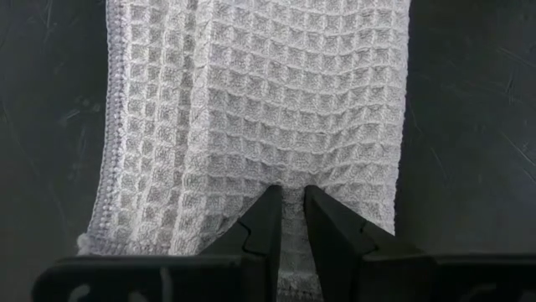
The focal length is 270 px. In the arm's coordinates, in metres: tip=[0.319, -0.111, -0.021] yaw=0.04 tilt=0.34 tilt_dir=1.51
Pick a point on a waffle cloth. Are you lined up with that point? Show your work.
Waffle cloth: pixel (250, 109)
Where the gripper would land: (295, 201)
Error right in the image ≈ -0.018 m
Error up in the image ≈ 0.036 m
Image right, in the arm's axes = (cos(yaw), sin(yaw)) = (cos(0.04), sin(0.04)) = (0.999, 0.040)
Image up, in the arm's axes = (-sin(yaw), cos(yaw)) = (-0.040, 0.999)
Move = error right × image right + error up × image up = -0.018 × (0.999, 0.040) + 0.036 × (-0.040, 0.999) = (-0.019, 0.035) m
Goal = tip + move = (0.319, -0.111) + (-0.019, 0.035) = (0.300, -0.076) m
Length of the move = √((-0.019)² + 0.035²) = 0.040 m
Lined up (within 0.02 m)? 0.040 ≥ 0.02, so no
